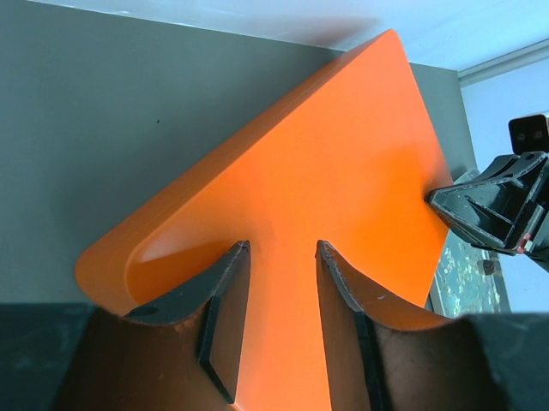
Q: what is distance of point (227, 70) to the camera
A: Maybe 9.6 inches.
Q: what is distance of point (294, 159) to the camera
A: Maybe 7.4 inches.
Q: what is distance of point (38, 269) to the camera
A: Maybe 6.0 inches.
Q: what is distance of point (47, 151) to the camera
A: Maybe 6.3 inches.
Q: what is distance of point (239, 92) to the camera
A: Maybe 9.9 inches.
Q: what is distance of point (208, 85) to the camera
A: Maybe 9.1 inches.
